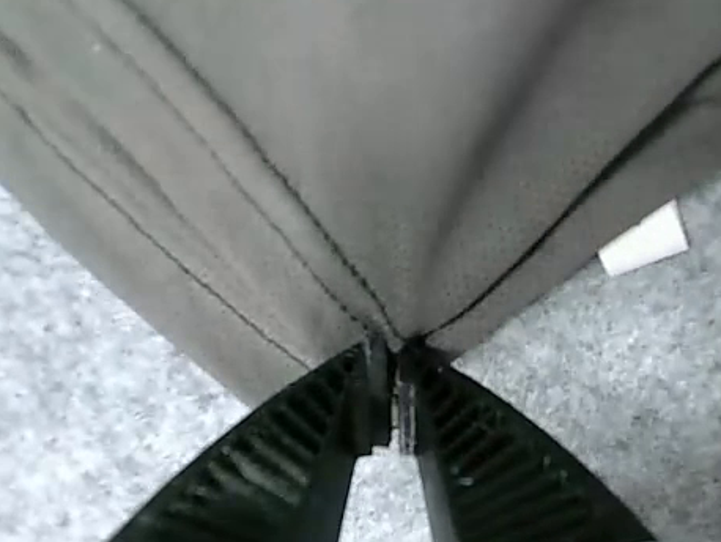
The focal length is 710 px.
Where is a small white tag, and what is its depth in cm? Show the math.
Pixel: (643, 240)
Edge pixels: (598, 256), (682, 224)
Span in the image = √((682 − 598)² + (256 − 224)²) = 90 px
Physical span ≈ 1.5 cm
Distance from the camera = focal length × physical span / span in the image = 710 × 1.5 / 90 = 11.8 cm
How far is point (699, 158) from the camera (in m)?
0.13
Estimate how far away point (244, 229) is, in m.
0.14
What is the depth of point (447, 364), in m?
0.14
